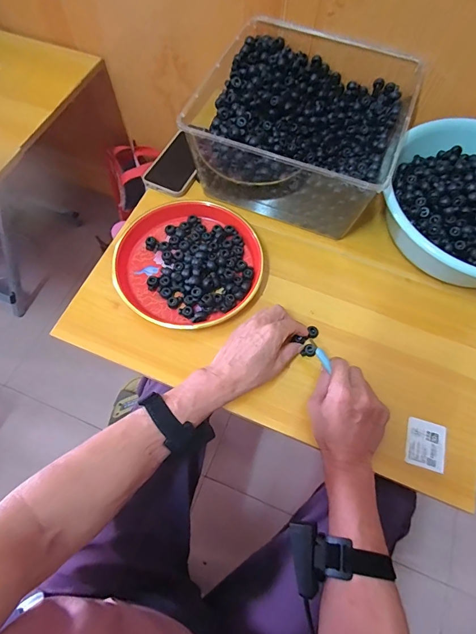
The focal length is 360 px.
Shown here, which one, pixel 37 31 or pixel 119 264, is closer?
pixel 119 264

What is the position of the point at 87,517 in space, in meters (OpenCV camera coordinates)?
(-0.139, 0.186, 0.334)

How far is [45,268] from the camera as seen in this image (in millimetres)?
1053

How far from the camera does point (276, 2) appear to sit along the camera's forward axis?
1.783 feet

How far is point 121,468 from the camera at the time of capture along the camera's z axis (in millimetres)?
352

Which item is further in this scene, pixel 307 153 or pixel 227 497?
pixel 227 497

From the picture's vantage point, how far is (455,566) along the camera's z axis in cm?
79.8

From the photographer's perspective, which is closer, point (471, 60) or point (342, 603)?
point (342, 603)

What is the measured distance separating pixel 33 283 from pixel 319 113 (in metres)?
0.877

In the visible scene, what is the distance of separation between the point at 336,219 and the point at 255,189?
131 mm

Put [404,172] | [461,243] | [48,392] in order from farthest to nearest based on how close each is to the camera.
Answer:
[48,392] → [404,172] → [461,243]

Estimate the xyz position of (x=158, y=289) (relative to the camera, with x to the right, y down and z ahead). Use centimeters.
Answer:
(-11.7, -4.1, 53.2)

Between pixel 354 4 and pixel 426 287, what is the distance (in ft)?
1.367

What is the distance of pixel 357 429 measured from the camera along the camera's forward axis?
0.416 metres

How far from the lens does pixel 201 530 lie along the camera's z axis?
834mm

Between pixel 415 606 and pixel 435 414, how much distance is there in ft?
2.012

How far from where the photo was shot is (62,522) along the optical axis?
319 mm

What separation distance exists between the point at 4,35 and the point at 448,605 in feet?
4.894

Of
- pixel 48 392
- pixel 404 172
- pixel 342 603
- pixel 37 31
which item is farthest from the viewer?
pixel 48 392

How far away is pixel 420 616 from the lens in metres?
0.793

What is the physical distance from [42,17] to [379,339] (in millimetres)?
896

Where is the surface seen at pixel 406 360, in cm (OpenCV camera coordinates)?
(24.5, 6.4, 52.5)

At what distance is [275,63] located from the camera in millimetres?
570
